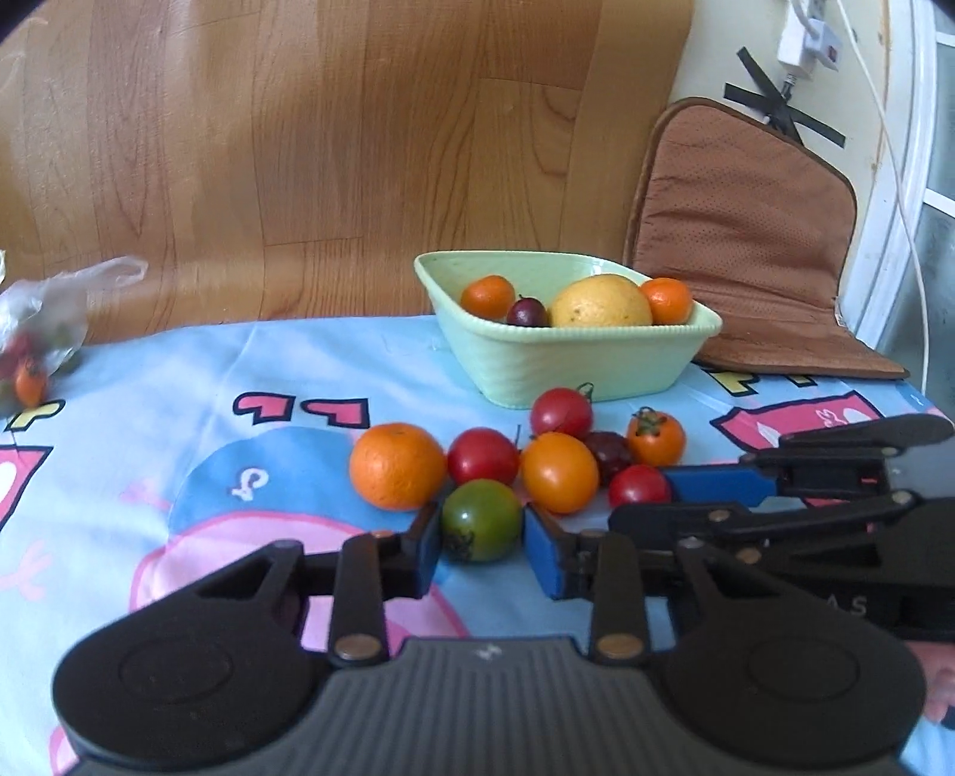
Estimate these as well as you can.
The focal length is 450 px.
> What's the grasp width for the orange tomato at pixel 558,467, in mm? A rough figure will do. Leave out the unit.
30
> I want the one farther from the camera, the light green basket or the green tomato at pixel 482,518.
light green basket
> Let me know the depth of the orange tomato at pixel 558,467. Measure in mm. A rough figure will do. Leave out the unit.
172
